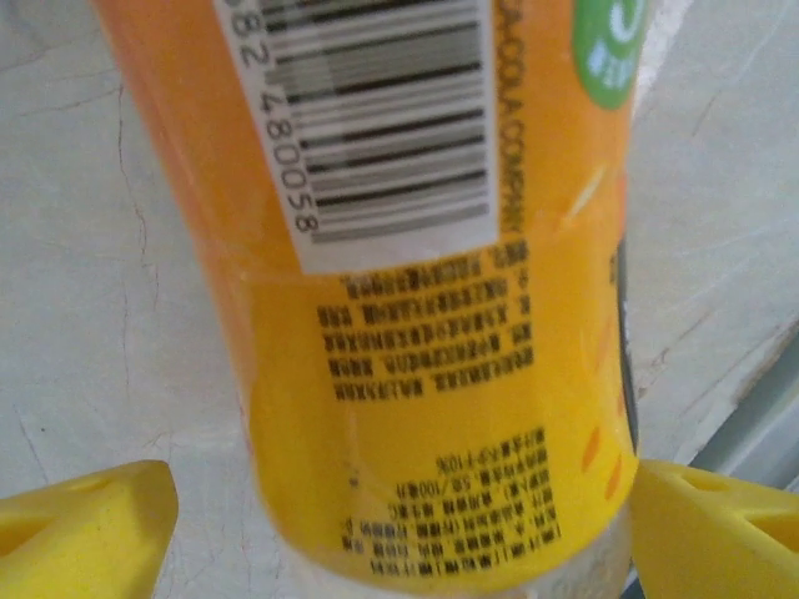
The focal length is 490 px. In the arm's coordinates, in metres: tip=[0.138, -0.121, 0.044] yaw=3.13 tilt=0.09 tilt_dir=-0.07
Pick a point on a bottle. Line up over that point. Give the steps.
Bottle: pixel (397, 411)
Spot straight below the gripper: (406, 386)
Error right in the picture ≈ 0.003 m
Error up in the picture ≈ 0.041 m (measured parallel to the ground, though from here the point appears below the landing spot)
Picture right, in the arm's axes = (cos(yaw), sin(yaw)) = (cos(3.13), sin(3.13)) = (-1.000, 0.012)
Picture up, in the arm's axes = (-sin(yaw), cos(yaw)) = (-0.012, -1.000)
Move = error right × picture right + error up × picture up = 0.003 × (-1.000, 0.012) + 0.041 × (-0.012, -1.000) = (-0.003, -0.041) m
Target = tip + move = (0.138, -0.121) + (-0.003, -0.041) = (0.135, -0.162) m
Length of the move = √((-0.003)² + (-0.041)²) = 0.041 m
Lined up already (within 0.02 m)? 0.041 ≥ 0.02, so no
